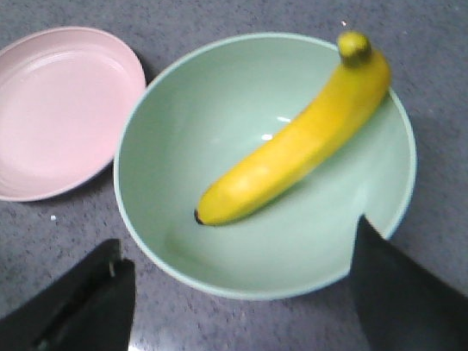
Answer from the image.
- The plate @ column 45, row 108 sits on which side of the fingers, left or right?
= left
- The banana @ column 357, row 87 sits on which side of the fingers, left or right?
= right
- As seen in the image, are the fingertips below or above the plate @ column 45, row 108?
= below
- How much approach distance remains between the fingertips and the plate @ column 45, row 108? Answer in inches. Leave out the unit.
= 13.0
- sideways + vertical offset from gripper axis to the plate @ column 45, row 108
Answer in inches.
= left by 7.8 and down by 1.7
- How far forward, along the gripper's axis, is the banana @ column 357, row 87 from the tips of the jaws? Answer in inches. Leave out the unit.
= 6.7
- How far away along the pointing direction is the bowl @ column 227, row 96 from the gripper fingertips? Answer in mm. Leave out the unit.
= 254
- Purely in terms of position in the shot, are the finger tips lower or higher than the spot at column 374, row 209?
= lower
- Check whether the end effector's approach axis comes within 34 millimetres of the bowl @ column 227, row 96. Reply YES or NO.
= YES
